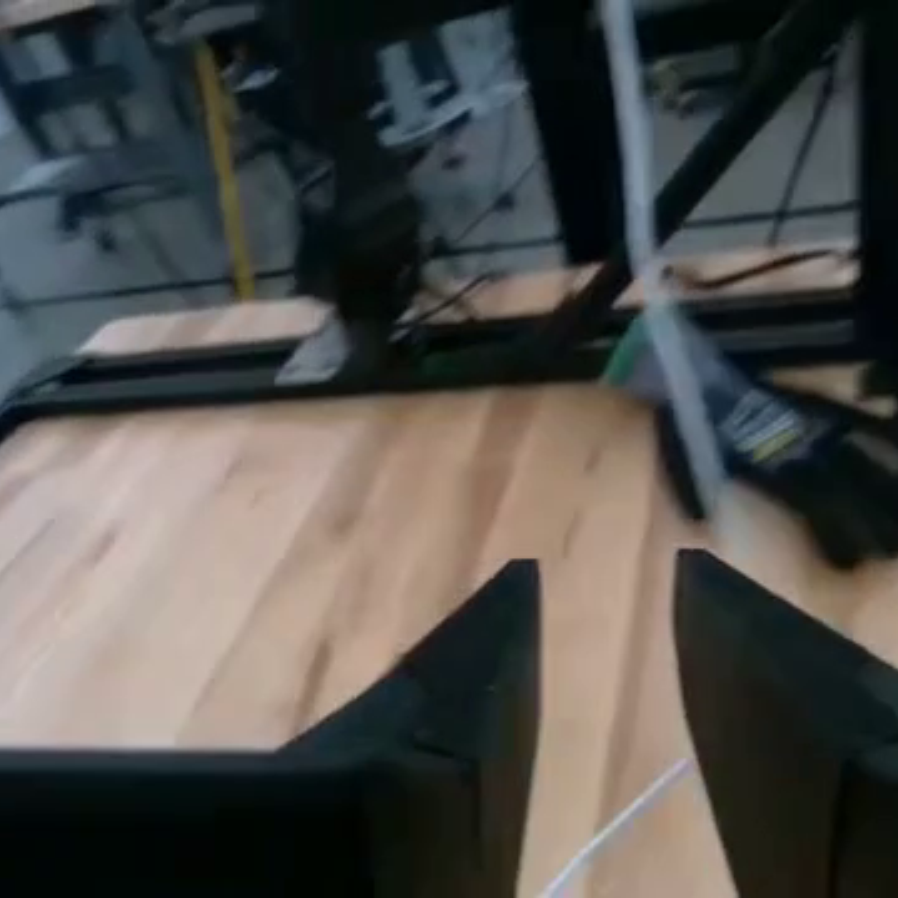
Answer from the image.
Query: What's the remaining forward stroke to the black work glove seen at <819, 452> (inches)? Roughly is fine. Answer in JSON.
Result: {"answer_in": 13}
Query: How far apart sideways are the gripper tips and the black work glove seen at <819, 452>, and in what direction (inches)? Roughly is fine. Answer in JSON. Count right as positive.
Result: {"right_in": 6}
